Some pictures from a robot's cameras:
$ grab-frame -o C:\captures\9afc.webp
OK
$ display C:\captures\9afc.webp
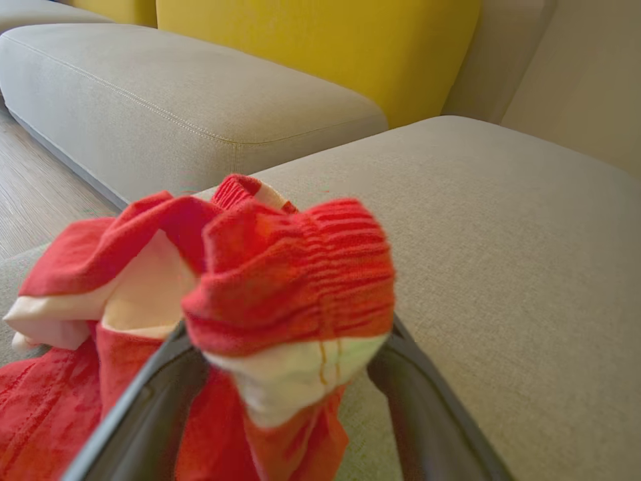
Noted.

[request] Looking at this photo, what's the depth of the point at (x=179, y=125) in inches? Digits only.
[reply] 19
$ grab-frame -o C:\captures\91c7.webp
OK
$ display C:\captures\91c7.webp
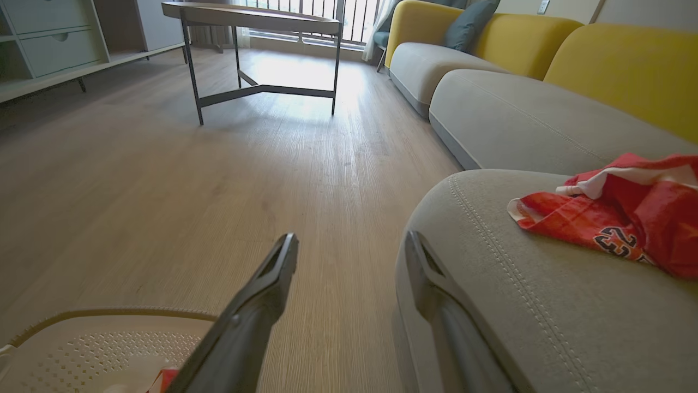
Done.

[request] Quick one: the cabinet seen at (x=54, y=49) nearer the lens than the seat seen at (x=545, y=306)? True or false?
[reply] False
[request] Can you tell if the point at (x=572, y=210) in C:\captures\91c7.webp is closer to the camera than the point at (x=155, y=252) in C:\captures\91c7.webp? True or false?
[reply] True
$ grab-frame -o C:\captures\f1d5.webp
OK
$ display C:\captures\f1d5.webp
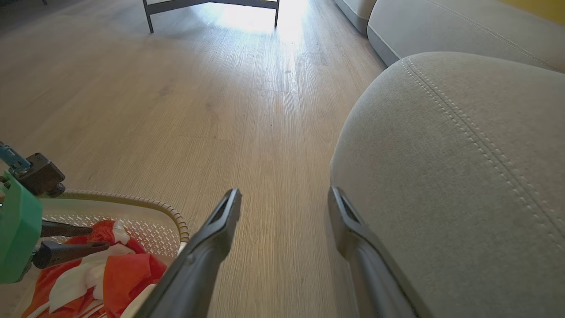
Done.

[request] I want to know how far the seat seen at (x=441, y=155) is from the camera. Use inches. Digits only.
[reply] 7
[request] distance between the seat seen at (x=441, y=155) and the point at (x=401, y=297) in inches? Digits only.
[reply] 6
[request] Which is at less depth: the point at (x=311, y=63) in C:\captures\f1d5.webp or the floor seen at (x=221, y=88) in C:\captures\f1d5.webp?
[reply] floor seen at (x=221, y=88) in C:\captures\f1d5.webp
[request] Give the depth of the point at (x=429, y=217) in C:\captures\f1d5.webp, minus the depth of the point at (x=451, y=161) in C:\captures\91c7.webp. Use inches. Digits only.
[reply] -41
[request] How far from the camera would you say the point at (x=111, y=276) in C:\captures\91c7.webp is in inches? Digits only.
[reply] 23
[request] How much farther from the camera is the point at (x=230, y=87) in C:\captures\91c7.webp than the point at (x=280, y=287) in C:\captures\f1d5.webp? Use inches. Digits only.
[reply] 56
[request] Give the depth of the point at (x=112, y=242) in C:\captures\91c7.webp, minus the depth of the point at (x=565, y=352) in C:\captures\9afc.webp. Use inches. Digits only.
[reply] 17
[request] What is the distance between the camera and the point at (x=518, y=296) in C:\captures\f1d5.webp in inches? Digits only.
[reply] 5
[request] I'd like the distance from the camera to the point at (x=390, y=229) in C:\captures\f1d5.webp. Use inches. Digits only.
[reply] 9
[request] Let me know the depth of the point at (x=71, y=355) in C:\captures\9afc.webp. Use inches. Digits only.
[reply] 5
